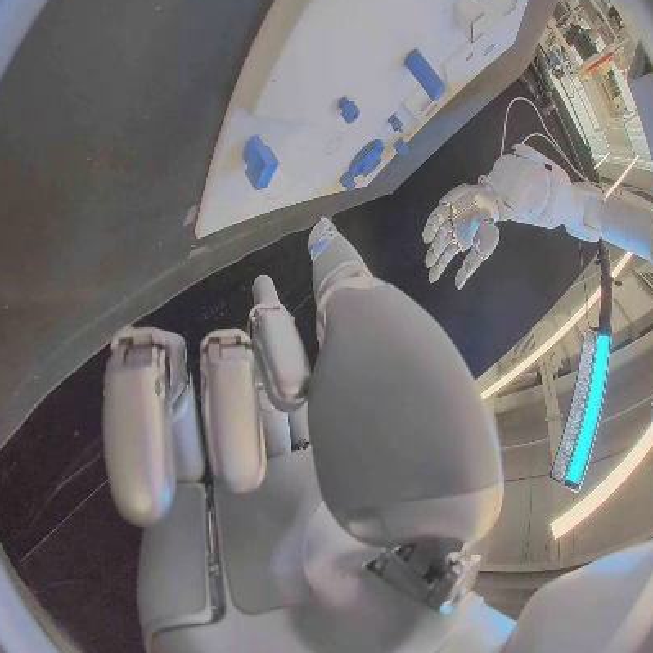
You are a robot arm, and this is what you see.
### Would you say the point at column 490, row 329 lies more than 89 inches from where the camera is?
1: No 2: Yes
1: No

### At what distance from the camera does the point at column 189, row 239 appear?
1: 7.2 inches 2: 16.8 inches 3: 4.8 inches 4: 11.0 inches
1: 7.2 inches

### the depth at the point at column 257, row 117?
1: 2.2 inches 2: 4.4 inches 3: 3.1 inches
2: 4.4 inches

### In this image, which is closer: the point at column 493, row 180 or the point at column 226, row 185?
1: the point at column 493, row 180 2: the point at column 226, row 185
2: the point at column 226, row 185

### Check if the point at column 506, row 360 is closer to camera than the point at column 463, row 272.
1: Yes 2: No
2: No

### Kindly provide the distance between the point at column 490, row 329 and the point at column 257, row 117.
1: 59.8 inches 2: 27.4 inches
1: 59.8 inches

